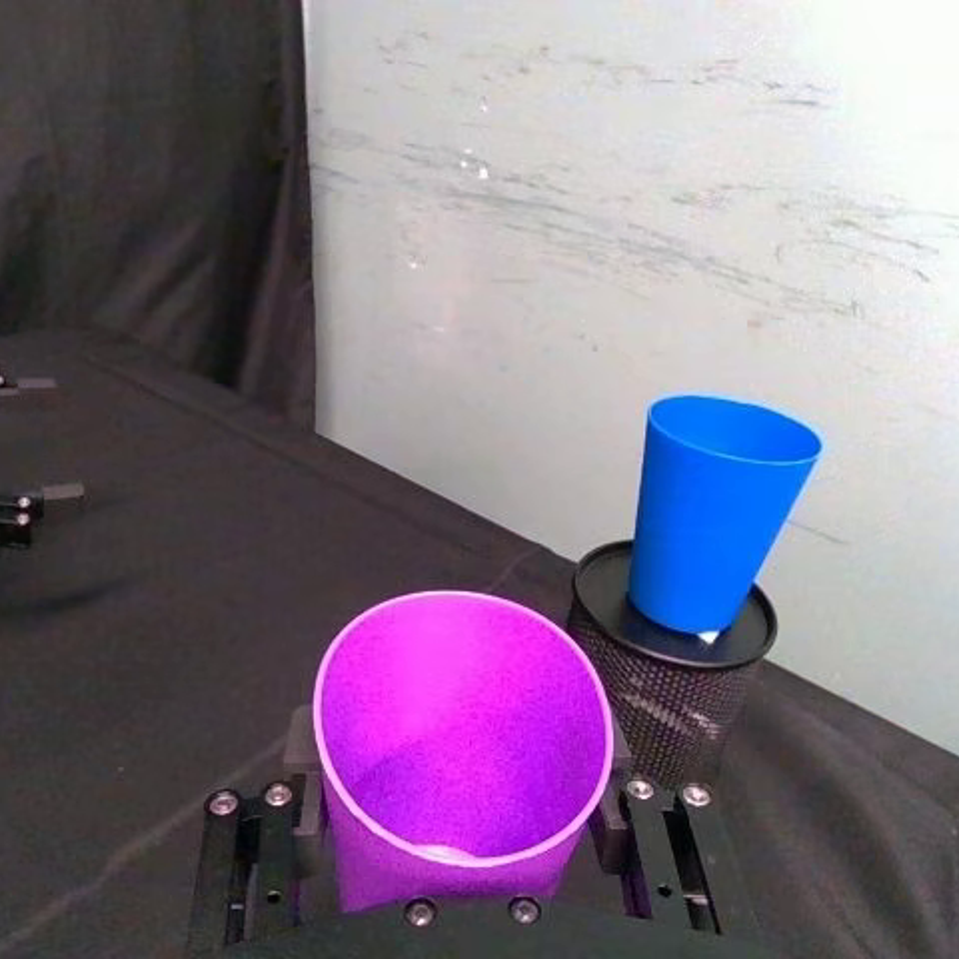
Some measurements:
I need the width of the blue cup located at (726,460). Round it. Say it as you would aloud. Five centimetres
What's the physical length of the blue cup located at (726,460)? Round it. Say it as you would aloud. Nine centimetres
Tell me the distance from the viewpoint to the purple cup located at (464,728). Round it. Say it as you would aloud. Seventeen centimetres
